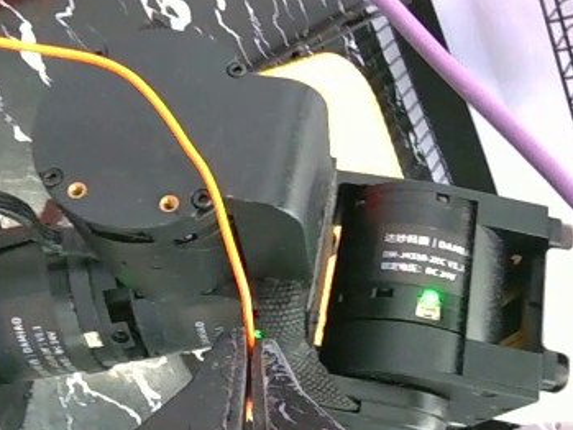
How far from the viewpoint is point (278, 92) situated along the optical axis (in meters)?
0.149

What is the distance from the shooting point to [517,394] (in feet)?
0.602

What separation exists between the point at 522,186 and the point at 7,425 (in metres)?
0.642

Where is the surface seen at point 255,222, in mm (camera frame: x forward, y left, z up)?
(146, 7, -2)

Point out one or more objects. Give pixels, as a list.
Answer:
- yellow-orange wire (146,91)

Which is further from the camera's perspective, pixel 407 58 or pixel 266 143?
pixel 407 58

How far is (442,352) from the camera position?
18.8 cm

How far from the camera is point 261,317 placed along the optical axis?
17.7cm

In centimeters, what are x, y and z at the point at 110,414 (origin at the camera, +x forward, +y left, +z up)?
(37.0, 10.5, -11.9)

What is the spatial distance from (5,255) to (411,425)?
0.462 feet

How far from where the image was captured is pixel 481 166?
2.375 ft

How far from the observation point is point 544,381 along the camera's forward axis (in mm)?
189

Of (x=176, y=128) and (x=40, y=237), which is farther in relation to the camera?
(x=40, y=237)

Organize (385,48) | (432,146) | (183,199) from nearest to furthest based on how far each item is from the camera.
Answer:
(183,199)
(385,48)
(432,146)

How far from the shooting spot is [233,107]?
0.148 metres

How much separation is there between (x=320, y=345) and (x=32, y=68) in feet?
0.860

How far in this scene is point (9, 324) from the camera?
0.656 ft

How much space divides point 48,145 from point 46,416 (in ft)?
0.799
